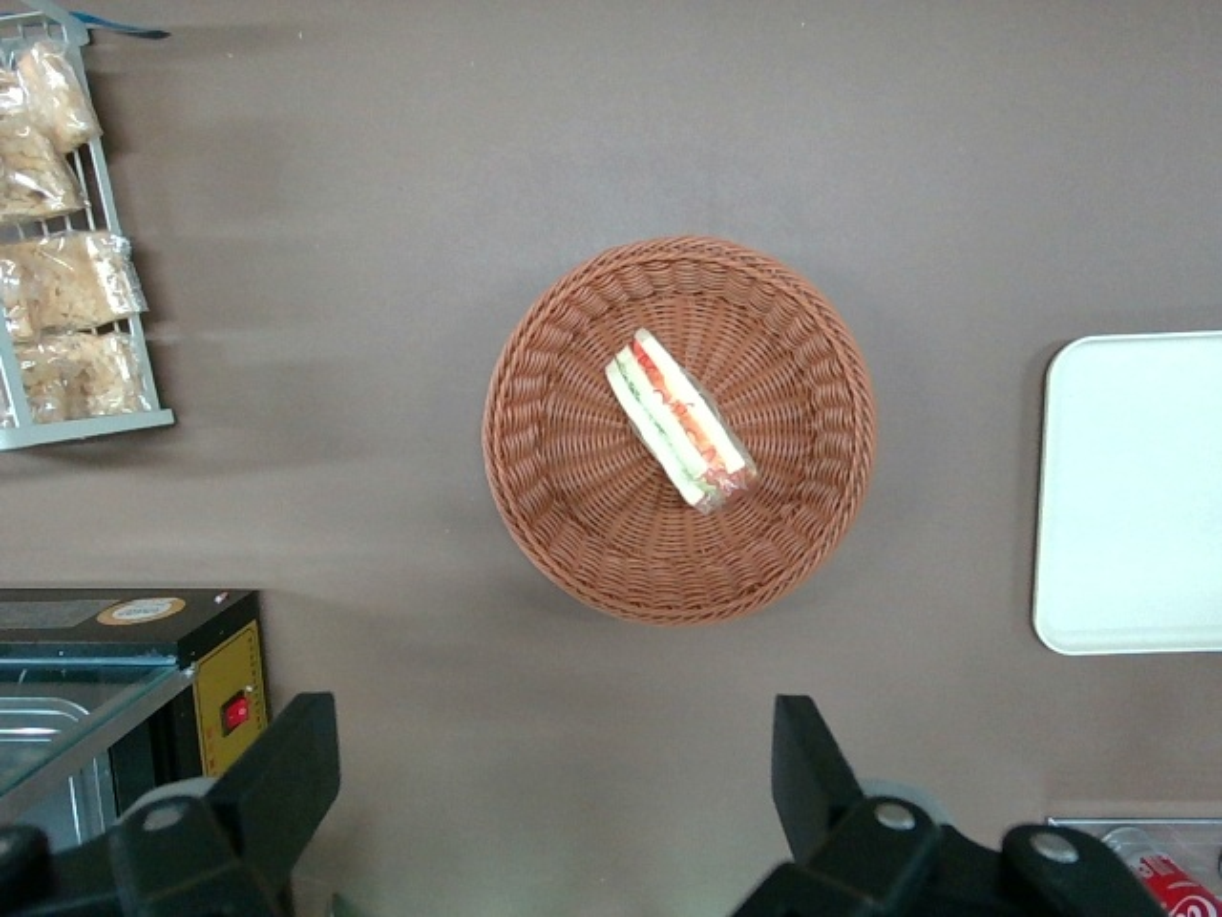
In the real world, how wide is the round reddish-brown basket?

293mm

Can you see whether the cream-white tray or the sandwich is farther from the camera?

the cream-white tray

How far off is the sandwich @ column 678, row 421 from the cream-white tray @ column 1138, row 495?

398mm

